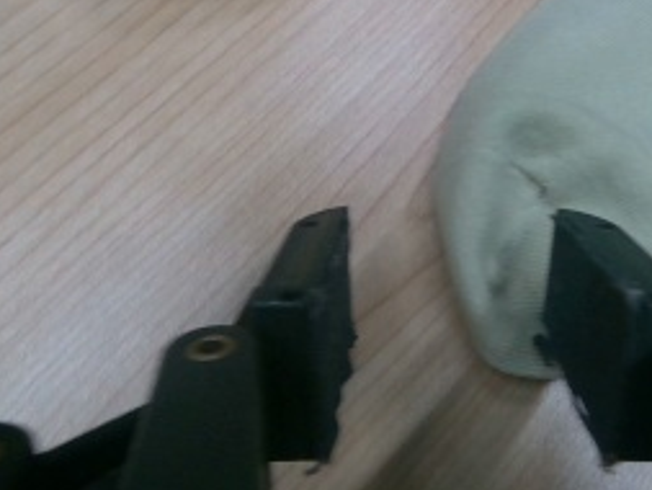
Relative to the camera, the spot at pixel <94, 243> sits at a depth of 5 inches.
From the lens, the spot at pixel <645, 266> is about 3 inches away.
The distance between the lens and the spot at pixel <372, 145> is 5 inches.
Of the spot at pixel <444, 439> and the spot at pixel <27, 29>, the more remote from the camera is the spot at pixel <27, 29>.
